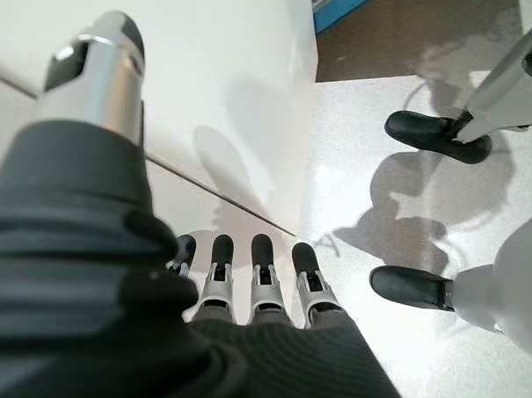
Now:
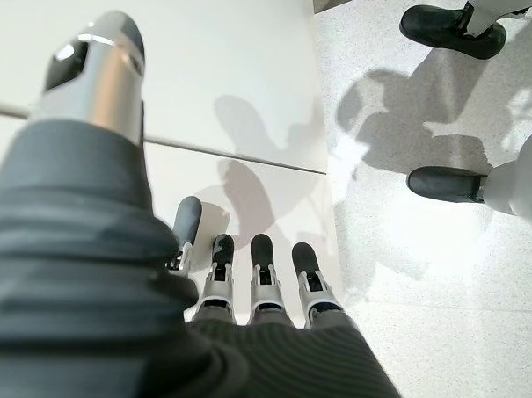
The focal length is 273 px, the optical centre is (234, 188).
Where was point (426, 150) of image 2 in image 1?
[399, 238]
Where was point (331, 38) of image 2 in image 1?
[326, 107]
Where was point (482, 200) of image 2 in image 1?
[451, 308]
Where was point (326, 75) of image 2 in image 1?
[314, 139]
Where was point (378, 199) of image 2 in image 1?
[343, 279]
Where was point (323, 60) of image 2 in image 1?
[314, 124]
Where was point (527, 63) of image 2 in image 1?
[506, 178]
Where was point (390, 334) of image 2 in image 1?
out of view
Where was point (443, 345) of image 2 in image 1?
out of view
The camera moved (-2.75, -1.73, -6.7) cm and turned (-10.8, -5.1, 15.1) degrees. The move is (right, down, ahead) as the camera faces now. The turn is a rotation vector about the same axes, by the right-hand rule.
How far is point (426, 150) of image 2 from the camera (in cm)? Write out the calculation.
Same point in image 1: (399, 238)
Lens distortion: too large to triangulate
Depth ~ 60.7 cm
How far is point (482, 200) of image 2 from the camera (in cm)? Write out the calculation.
Same point in image 1: (451, 308)
Lens distortion: too large to triangulate
Depth ~ 54.6 cm
